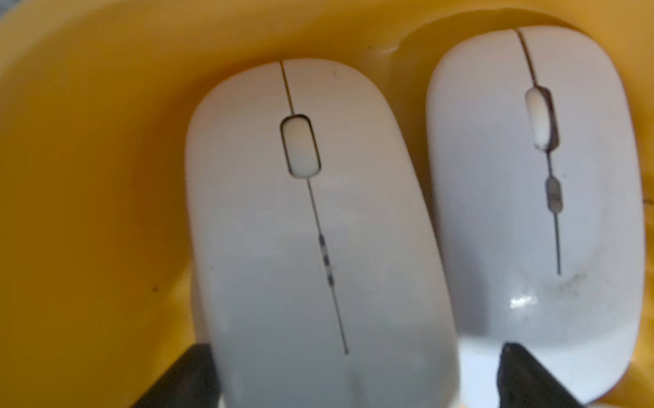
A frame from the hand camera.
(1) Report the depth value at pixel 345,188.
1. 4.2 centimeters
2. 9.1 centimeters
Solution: 2.
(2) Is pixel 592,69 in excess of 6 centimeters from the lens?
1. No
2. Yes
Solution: 2.
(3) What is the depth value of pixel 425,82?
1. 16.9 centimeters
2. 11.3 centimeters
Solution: 2.
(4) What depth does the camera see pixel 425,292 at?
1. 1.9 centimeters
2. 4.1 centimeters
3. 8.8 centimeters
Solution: 3.
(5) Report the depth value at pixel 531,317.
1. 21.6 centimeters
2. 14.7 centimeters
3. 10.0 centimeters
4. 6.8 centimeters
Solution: 3.
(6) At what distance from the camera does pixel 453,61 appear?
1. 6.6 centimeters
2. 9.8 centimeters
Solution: 2.
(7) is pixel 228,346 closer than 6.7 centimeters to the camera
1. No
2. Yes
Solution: 1.
